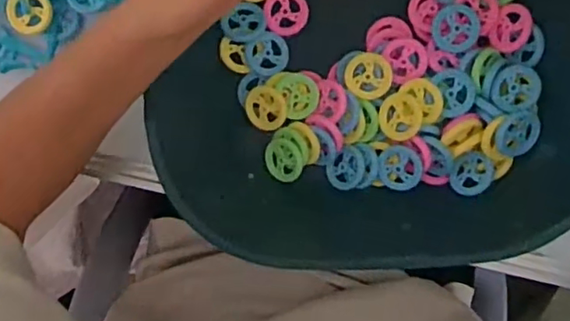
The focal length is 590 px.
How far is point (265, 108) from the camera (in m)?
0.387
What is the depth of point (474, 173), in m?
0.373
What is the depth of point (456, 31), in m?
0.368
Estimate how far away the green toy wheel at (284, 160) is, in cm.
39.2
